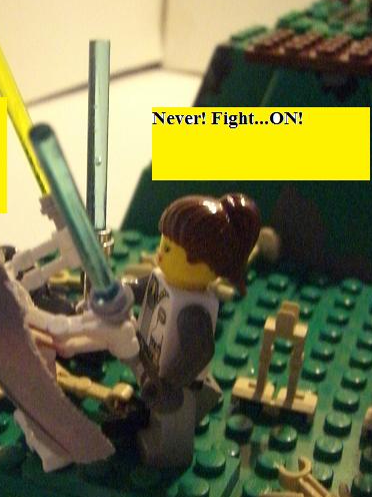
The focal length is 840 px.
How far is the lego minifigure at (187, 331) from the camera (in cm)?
13.8
